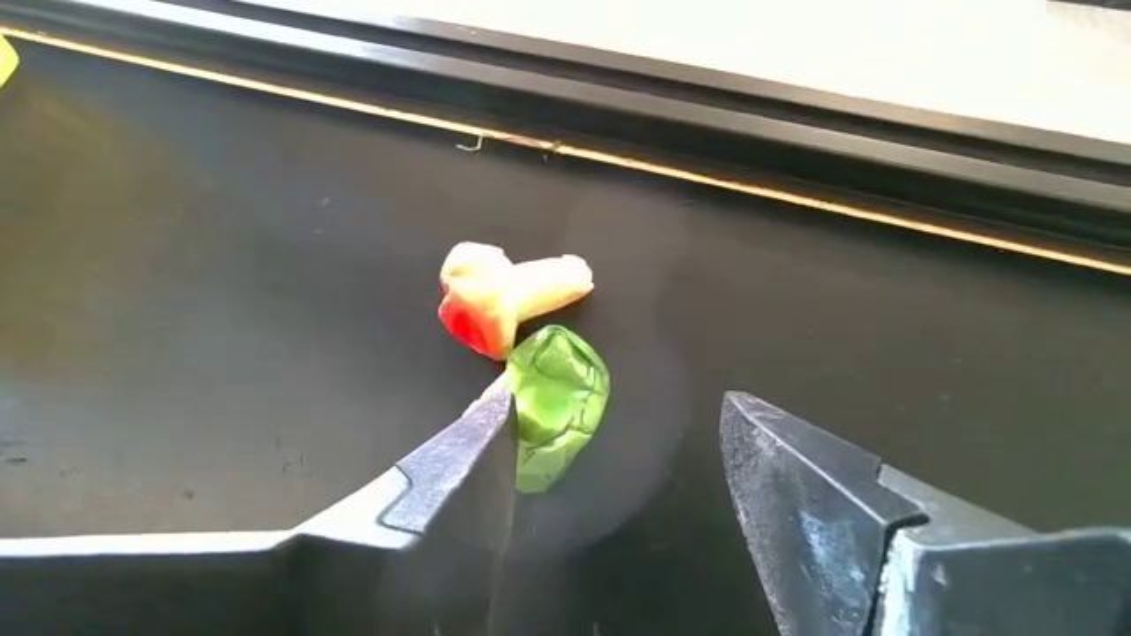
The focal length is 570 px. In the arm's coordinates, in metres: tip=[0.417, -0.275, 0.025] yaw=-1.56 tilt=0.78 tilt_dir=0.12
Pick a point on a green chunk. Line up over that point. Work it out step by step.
Green chunk: pixel (561, 393)
Where the gripper would land: (634, 447)
Offset right in the image ≈ -0.015 m
Offset up in the image ≈ 0.009 m
Image right, in the arm's axes = (cos(yaw), sin(yaw)) = (cos(-1.56), sin(-1.56)) = (0.011, -1.000)
Image up, in the arm's axes = (-sin(yaw), cos(yaw)) = (1.000, 0.011)
Move = offset right × image right + offset up × image up = -0.015 × (0.011, -1.000) + 0.009 × (1.000, 0.011) = (0.009, 0.015) m
Goal = tip + move = (0.417, -0.275) + (0.009, 0.015) = (0.426, -0.260) m
Distance to move = √(0.009² + 0.015²) = 0.017 m
Lined up to begin with (within 0.02 m)? 0.017 < 0.02, so yes
